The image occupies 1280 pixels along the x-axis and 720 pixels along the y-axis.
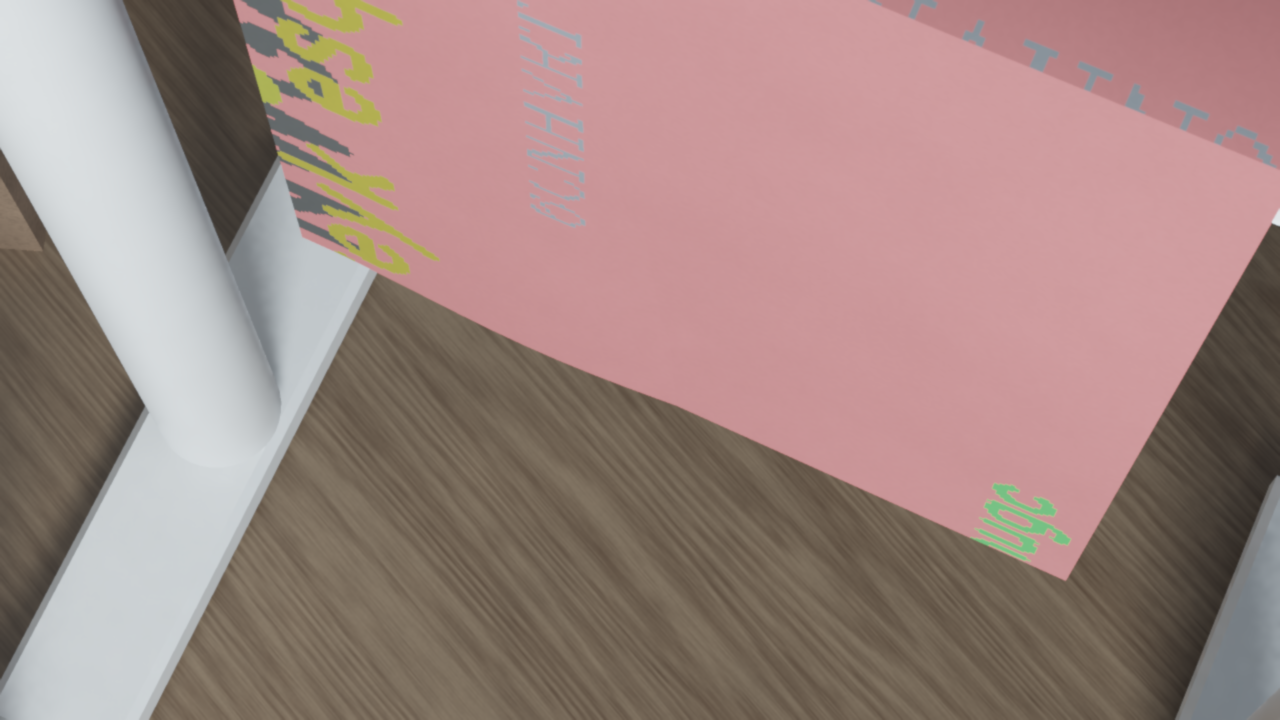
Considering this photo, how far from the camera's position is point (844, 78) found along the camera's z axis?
0.28 m

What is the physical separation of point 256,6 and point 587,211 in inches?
1.80

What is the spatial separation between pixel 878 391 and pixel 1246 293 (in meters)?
0.30

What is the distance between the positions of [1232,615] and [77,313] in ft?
0.84

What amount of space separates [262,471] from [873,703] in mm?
138

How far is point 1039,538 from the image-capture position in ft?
1.25

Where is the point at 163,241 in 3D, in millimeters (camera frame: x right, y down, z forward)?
(-81, -20, 495)

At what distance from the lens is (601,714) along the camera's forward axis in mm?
614

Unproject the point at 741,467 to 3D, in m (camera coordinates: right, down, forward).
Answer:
(0.022, 0.023, 0.630)

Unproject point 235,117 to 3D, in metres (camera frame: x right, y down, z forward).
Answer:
(-0.091, -0.055, 0.655)

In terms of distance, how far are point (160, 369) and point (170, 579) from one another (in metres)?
0.07

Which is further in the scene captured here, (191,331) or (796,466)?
(796,466)

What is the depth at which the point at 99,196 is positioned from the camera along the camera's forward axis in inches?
18.37

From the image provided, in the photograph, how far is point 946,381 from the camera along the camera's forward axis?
1.133 feet

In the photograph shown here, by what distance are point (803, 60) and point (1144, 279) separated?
0.04m

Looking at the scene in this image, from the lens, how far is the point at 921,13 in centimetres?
26.6

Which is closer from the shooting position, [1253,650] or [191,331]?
[191,331]

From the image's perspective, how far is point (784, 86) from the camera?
0.955ft

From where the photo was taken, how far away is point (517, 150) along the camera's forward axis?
0.34 m

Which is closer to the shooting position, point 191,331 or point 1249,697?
point 191,331

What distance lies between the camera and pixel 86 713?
0.60 metres
